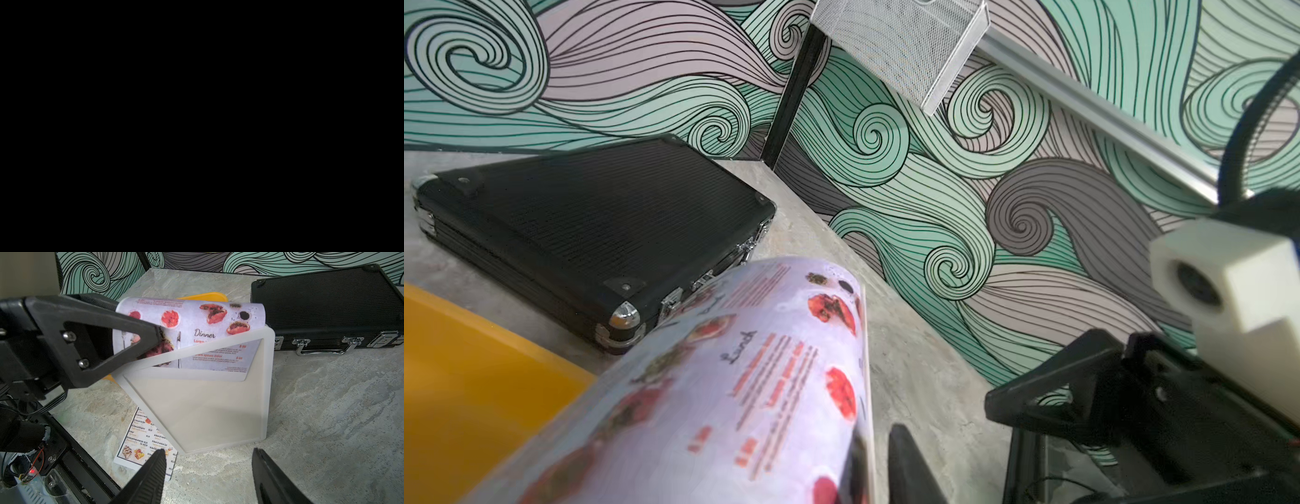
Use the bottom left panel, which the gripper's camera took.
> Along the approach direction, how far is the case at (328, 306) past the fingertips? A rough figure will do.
About 29 centimeters.
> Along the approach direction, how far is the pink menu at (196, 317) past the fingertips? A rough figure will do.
About 8 centimeters.
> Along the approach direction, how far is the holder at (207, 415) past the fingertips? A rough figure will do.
About 9 centimeters.
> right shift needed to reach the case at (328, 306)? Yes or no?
yes
